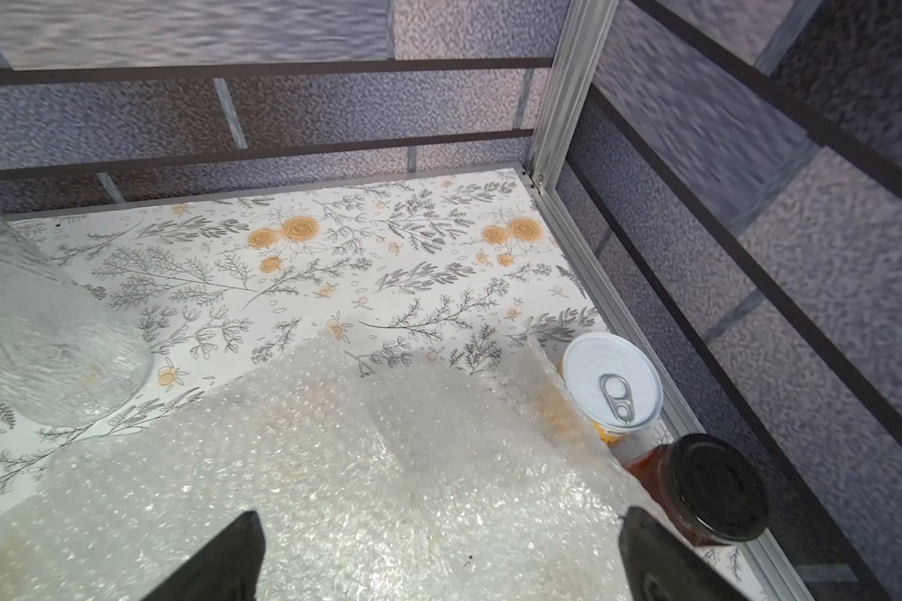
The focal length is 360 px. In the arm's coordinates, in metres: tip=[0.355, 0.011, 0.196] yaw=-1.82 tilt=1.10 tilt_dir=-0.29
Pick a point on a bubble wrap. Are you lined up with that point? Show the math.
Bubble wrap: pixel (442, 525)
Spot straight below the gripper: (419, 577)
Offset right in the image ≈ 0.015 m
Offset up in the image ≈ 0.030 m
Image right, in the arm's axes = (cos(yaw), sin(yaw)) = (cos(-1.82), sin(-1.82)) = (-0.247, -0.969)
Image up, in the arm's axes = (-sin(yaw), cos(yaw)) = (0.969, -0.247)
Move = offset right · image right + offset up · image up = 0.015 · (-0.247, -0.969) + 0.030 · (0.969, -0.247) = (0.025, -0.022) m
Target = tip + move = (0.355, 0.011) + (0.025, -0.022) = (0.380, -0.011) m
Length of the move = √(0.025² + (-0.022)²) = 0.033 m
Lined up (within 0.02 m)? 0.033 ≥ 0.02, so no
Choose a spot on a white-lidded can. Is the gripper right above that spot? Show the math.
White-lidded can: pixel (602, 365)
Spot straight below the gripper: (419, 577)
Offset right in the image ≈ 0.132 m
Offset up in the image ≈ 0.124 m
Image right, in the arm's axes = (cos(yaw), sin(yaw)) = (cos(-1.82), sin(-1.82)) = (-0.247, -0.969)
Image up, in the arm's axes = (-sin(yaw), cos(yaw)) = (0.969, -0.247)
Move = offset right · image right + offset up · image up = 0.132 · (-0.247, -0.969) + 0.124 · (0.969, -0.247) = (0.088, -0.159) m
Target = tip + move = (0.355, 0.011) + (0.088, -0.159) = (0.443, -0.148) m
Length of the move = √(0.088² + (-0.159)²) = 0.182 m
Lined up (within 0.02 m)? 0.182 ≥ 0.02, so no
